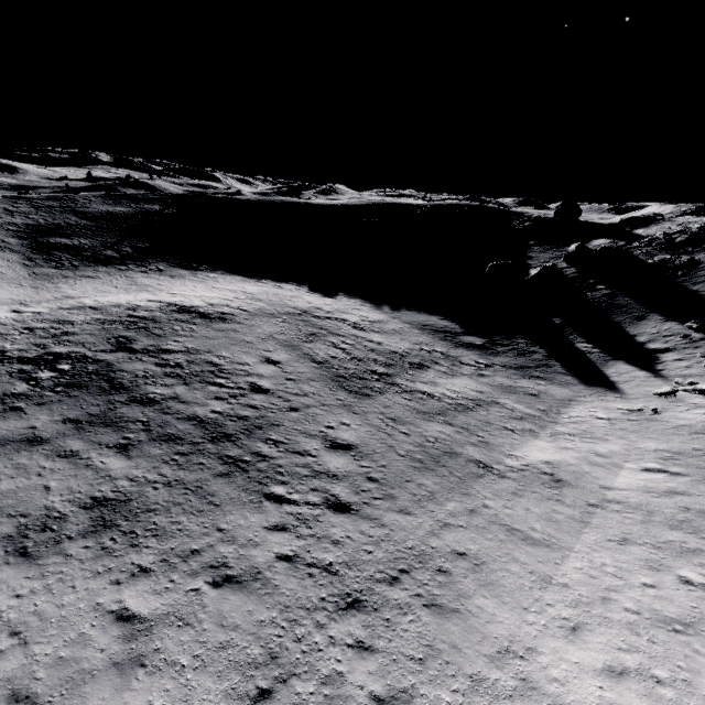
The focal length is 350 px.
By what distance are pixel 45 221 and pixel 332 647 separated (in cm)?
5468

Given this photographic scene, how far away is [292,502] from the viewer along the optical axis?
12203mm

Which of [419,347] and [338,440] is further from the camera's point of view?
[419,347]

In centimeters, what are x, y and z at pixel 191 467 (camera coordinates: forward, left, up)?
(1315, 602, -429)

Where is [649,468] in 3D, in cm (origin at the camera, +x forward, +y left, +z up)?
(1482, -1248, -489)

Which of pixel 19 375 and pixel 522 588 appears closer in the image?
pixel 522 588

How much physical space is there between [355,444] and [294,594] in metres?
6.56

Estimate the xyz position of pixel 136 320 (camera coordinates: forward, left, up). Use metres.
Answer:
(24.05, 14.77, 2.22)

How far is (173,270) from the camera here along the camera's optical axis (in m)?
37.9

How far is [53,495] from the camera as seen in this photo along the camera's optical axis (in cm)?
1144

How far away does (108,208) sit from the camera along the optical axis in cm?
5062

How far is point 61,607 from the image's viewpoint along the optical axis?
856 cm

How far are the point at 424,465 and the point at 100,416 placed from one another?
13859 millimetres

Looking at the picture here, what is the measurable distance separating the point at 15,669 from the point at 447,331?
27811 millimetres

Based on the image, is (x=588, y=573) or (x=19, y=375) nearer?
(x=588, y=573)

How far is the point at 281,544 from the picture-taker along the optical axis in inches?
422

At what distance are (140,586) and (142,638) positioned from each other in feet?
4.38

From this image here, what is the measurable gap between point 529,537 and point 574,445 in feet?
22.4

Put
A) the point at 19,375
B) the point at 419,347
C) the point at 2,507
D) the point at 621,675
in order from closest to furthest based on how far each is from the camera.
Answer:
the point at 621,675 < the point at 2,507 < the point at 19,375 < the point at 419,347

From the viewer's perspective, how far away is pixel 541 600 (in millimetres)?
9875

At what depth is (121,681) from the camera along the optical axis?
744cm

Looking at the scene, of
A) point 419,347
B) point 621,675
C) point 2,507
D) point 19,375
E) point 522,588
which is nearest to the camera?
point 621,675

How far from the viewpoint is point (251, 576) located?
32.0 ft
